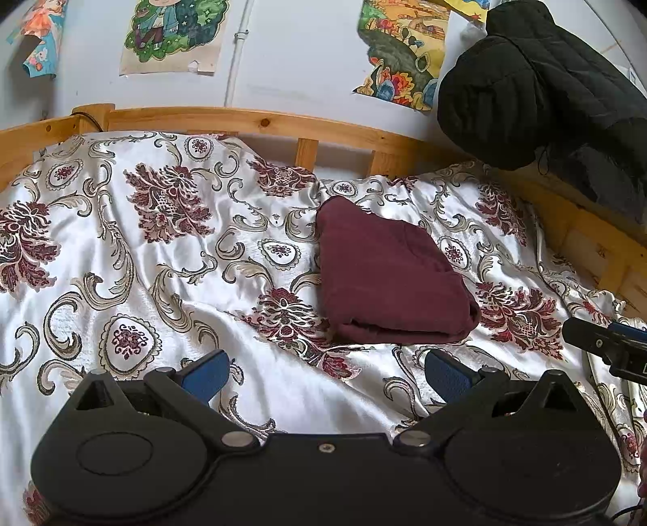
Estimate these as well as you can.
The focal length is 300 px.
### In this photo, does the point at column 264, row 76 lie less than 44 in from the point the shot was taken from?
yep

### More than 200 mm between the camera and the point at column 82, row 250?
yep

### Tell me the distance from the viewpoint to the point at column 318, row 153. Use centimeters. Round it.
around 69 cm

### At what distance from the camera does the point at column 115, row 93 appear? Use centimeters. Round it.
around 50 cm

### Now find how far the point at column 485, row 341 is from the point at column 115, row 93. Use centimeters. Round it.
around 93 cm

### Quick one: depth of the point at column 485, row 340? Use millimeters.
around 364 mm

